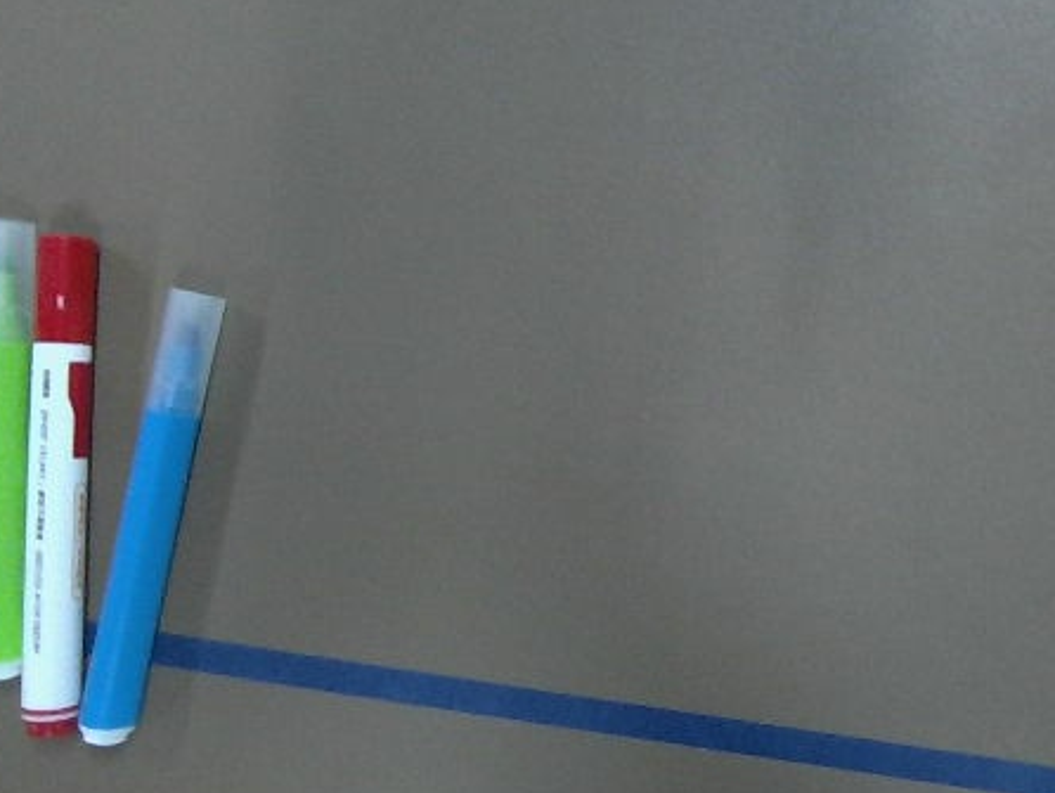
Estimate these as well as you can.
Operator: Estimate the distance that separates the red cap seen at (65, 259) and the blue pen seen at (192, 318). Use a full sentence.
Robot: The red cap seen at (65, 259) and the blue pen seen at (192, 318) are 4.0 cm apart.
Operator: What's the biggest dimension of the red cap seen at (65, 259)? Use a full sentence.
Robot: The longest visible dimension of the red cap seen at (65, 259) is 3.0 cm.
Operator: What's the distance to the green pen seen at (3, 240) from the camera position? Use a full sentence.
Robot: From where the picture was taken, the green pen seen at (3, 240) is about 31.5 cm away.
